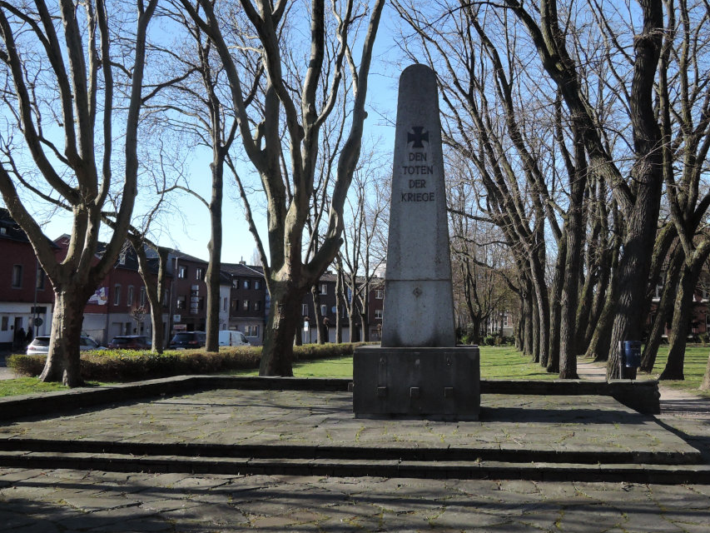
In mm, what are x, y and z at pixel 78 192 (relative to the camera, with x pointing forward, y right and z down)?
(14125, -5807, -1548)

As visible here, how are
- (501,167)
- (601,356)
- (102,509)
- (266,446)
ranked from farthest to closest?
(601,356), (501,167), (266,446), (102,509)

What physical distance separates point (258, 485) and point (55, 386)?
9267 mm

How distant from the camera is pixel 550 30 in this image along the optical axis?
43.3ft

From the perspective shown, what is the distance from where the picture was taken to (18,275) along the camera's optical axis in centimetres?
4855

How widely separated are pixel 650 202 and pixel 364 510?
9.56 metres

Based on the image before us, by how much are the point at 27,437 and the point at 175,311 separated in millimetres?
65340

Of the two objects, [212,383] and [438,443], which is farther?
[212,383]

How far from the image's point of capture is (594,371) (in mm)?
22226

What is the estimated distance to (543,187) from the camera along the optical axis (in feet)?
60.3

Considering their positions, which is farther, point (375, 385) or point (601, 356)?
point (601, 356)

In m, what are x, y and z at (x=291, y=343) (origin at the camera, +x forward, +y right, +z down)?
(15.51, -1.46, 1.78)

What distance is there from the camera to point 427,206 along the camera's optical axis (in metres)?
9.07

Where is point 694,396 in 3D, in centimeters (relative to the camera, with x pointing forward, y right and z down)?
(1407, 712, 271)

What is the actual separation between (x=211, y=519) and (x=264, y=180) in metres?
11.6

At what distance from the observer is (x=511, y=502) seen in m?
5.68

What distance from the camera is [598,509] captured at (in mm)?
5480

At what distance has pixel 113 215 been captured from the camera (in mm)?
19119

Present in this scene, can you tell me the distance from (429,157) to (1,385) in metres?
12.0

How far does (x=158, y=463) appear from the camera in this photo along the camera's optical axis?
677cm

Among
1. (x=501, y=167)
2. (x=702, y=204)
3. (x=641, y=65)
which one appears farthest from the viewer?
(x=501, y=167)

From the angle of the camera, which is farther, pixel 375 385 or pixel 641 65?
pixel 641 65

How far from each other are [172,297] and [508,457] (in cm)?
5350
